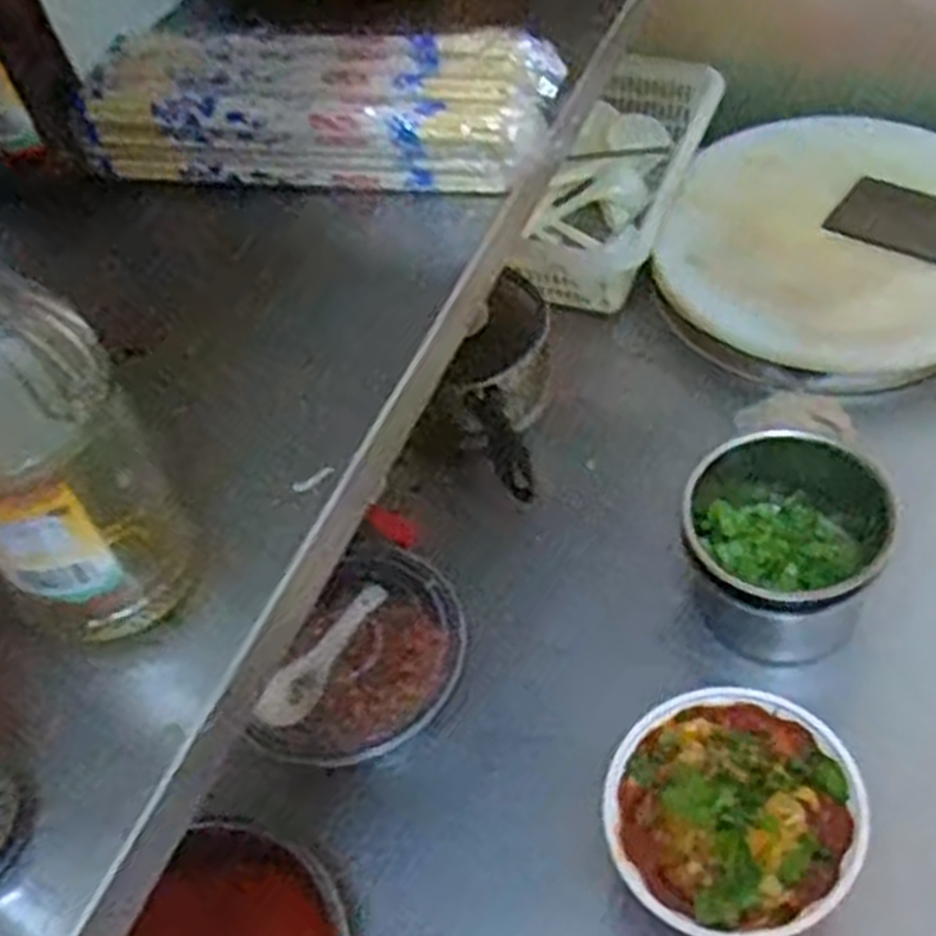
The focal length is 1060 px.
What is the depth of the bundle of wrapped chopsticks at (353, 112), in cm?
57.1
